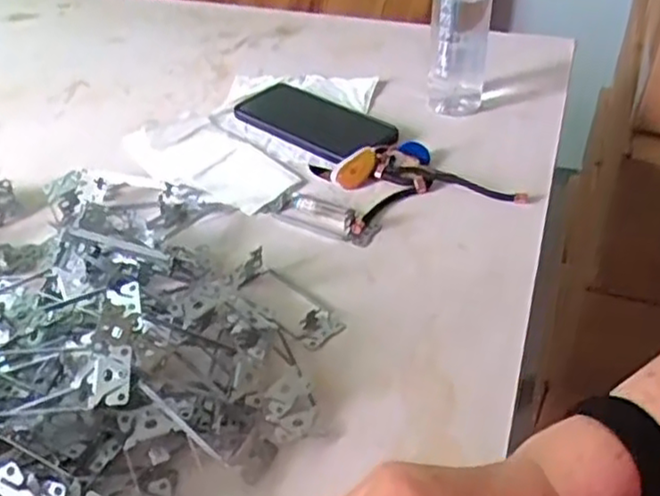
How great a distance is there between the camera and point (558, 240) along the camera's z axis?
1.254m

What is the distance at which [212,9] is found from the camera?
894 millimetres

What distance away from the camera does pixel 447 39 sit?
65.6 centimetres

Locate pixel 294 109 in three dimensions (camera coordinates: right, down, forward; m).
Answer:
(-0.036, -0.141, 0.707)

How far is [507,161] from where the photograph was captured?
0.639 metres

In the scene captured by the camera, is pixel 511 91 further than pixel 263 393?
Yes

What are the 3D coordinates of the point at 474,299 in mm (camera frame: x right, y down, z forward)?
(109, 39, 522)

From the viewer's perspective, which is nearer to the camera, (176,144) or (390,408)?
(390,408)

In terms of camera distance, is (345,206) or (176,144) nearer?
(345,206)

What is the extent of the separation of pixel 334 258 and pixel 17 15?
0.650m

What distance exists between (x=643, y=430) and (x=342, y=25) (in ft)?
2.084

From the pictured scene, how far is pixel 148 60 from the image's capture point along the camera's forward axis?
83.4cm

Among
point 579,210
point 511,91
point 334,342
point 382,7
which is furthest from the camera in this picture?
point 382,7

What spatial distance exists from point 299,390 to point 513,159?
0.328 meters

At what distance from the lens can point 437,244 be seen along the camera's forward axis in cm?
55.4

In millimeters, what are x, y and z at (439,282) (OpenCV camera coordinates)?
(83, 26, 530)

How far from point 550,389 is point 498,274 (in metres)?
0.645

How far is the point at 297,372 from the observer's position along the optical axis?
1.452ft

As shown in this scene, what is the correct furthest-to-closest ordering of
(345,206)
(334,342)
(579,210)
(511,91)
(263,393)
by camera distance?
(579,210)
(511,91)
(345,206)
(334,342)
(263,393)

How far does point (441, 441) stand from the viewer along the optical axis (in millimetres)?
438

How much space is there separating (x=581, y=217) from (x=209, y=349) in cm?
94.4

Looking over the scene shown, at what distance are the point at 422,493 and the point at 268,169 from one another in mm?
387

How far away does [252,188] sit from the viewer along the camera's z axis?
0.605 metres
